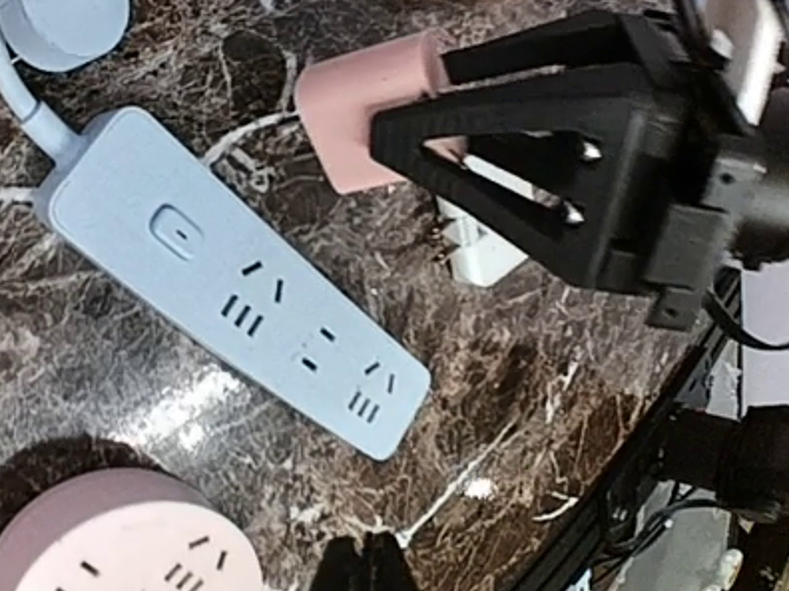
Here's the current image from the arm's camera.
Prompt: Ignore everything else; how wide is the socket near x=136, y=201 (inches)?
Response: 1.7

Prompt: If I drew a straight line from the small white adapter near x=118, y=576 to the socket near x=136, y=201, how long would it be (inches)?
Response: 4.8

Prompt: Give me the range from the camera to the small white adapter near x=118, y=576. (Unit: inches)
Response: 7.5

